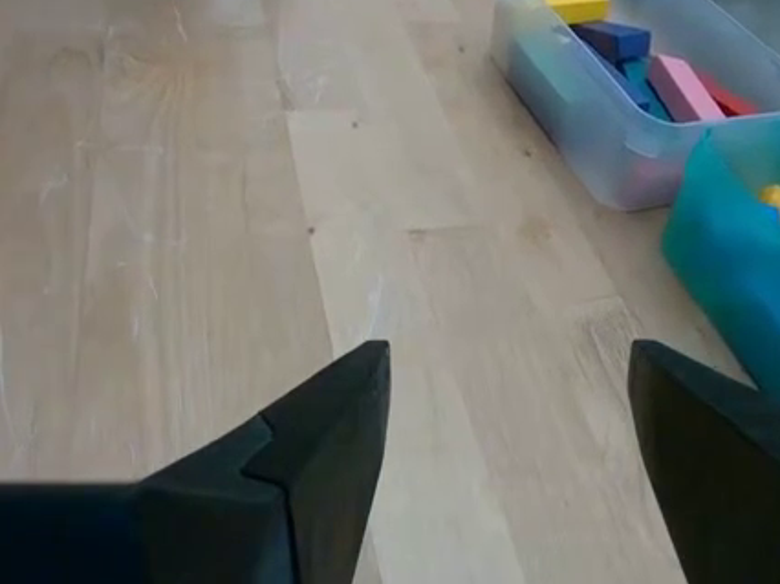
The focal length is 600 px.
(1) From the camera's view, to which side is the yellow brick at <579, 4> displaced from the gripper, right or left?
Solution: right
(2) Suppose the robot wants the yellow brick at <579, 4> to leave its view as fast as possible. Should it rotate the camera left or right?
Solution: left
(3) Hand placement for shoving the blue block at <619, 41> away from the gripper: right or left side of it, from the camera's view?
Solution: left
